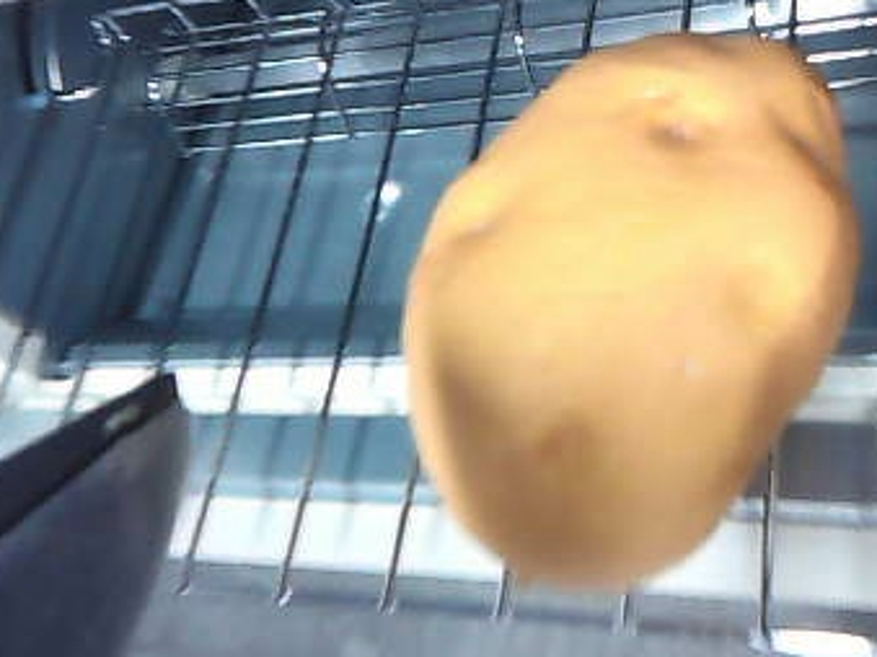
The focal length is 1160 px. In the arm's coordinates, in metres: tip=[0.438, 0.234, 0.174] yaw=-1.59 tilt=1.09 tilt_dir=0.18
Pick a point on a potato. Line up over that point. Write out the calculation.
Potato: pixel (629, 298)
Spot straight below the gripper: (595, 473)
Gap right in the picture ≈ 0.008 m
Gap up in the picture ≈ 0.019 m
Picture right, in the arm's axes = (cos(yaw), sin(yaw)) = (cos(-1.59), sin(-1.59)) = (-0.019, -1.000)
Picture up, in the arm's axes = (-sin(yaw), cos(yaw)) = (1.000, -0.019)
Move = gap right * picture right + gap up * picture up = 0.008 * (-0.019, -1.000) + 0.019 * (1.000, -0.019) = (0.019, -0.008) m
Goal = tip + move = (0.438, 0.234) + (0.019, -0.008) = (0.457, 0.226) m
Length of the move = sqrt(0.019^2 + (-0.008)^2) = 0.021 m
Lined up already (within 0.02 m)? 0.021 >= 0.02, so no
